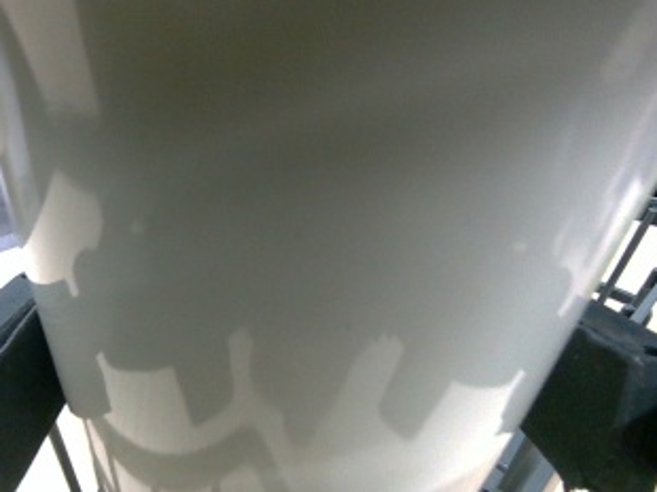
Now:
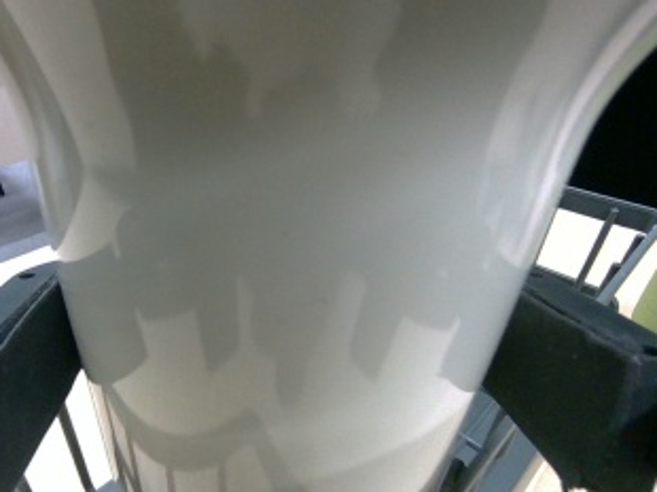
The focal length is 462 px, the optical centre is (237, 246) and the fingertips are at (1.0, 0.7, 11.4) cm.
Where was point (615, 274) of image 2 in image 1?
out of view
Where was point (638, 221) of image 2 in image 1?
out of view
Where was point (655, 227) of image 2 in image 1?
out of view
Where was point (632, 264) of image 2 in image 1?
out of view
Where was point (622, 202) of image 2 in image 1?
out of view
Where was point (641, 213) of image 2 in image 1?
out of view
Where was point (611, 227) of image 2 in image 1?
[648, 229]
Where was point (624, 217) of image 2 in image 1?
out of view
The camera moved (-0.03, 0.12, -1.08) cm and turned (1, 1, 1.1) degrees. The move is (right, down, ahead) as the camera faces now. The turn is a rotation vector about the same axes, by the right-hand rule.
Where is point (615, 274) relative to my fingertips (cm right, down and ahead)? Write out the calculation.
Same point in image 1: out of view, so can't triangulate
Estimated depth: about 14.7 cm
Right of the camera: about 12.2 cm
Down from the camera: about 0.9 cm
Offset = (right, down, depth) - fingertips = (12.2, 0.9, 14.7) - (1.0, 0.7, 11.4) = (11.2, 0.2, 3.3) cm
Is that point where the fingertips would close? no
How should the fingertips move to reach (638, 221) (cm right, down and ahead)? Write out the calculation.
Same point in image 1: out of view, so can't triangulate
Estimated depth: about 17.8 cm
Right of the camera: about 15.7 cm
Down from the camera: about -1.0 cm
Offset = (right, down, depth) - fingertips = (15.7, -1.0, 17.8) - (1.0, 0.7, 11.4) = (14.7, -1.7, 6.4) cm
Is that point where the fingertips would close? no
